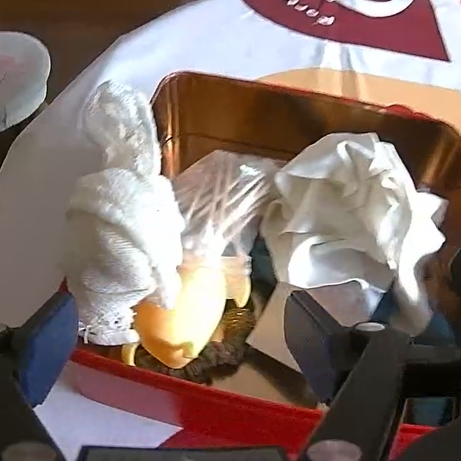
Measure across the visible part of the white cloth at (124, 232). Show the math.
True size ~ 10.4 cm
Edges: (121, 343), (129, 87)
Size in pixels = sqrt((129 - 121)**2 + (343 - 87)**2) = 256 px
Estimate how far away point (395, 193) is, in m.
0.224
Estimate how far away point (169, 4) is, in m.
1.424
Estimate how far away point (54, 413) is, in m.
0.233
